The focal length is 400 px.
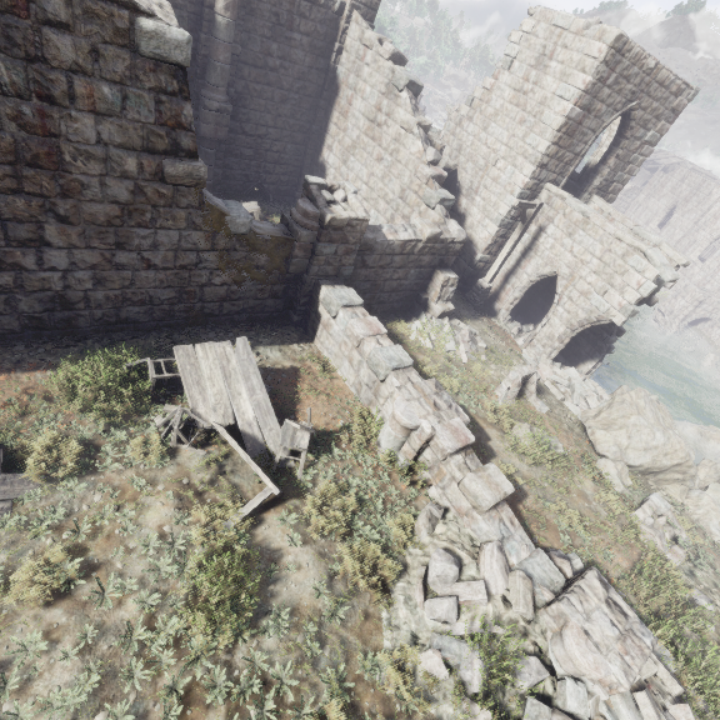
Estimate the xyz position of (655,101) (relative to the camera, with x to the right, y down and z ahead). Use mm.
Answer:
(11129, -9705, 15171)

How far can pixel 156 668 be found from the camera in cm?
489

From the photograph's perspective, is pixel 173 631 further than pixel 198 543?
No

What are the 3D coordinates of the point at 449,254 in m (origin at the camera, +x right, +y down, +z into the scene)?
(3.04, -3.58, 13.63)

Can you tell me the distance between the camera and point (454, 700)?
5.47m

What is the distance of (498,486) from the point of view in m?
7.49

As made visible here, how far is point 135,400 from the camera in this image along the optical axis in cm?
787

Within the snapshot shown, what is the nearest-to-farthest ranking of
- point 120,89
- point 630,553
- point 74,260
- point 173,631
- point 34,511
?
point 173,631 < point 34,511 < point 120,89 < point 74,260 < point 630,553

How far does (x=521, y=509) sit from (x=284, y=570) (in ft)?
18.2

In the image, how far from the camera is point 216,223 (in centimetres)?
849

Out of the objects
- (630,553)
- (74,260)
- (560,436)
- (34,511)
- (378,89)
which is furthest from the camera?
(378,89)

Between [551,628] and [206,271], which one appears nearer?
[551,628]

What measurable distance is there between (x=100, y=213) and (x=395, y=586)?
8.33 m

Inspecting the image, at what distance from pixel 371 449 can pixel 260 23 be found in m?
15.4

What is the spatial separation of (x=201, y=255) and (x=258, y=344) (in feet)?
8.45

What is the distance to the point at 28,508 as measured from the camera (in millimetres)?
5819

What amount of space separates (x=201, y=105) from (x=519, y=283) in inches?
553

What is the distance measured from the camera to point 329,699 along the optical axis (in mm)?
5132

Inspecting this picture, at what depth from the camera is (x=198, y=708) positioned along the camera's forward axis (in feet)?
15.3

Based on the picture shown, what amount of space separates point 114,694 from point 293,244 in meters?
8.67

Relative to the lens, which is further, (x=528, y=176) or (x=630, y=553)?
(x=528, y=176)

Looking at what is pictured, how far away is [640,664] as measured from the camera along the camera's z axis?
19.2 feet

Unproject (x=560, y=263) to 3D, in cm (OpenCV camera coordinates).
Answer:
(778, -374, 1551)
